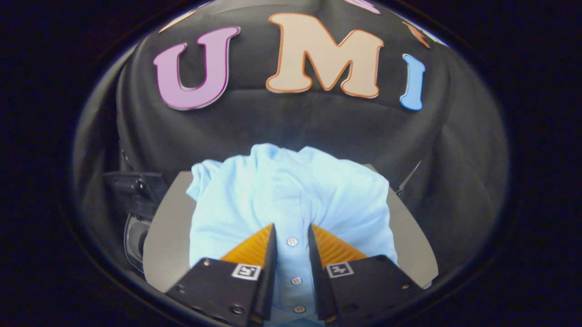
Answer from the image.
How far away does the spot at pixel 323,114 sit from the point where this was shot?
About 16 inches.
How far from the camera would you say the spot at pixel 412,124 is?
About 17 inches.
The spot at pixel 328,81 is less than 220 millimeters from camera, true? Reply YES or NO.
NO.
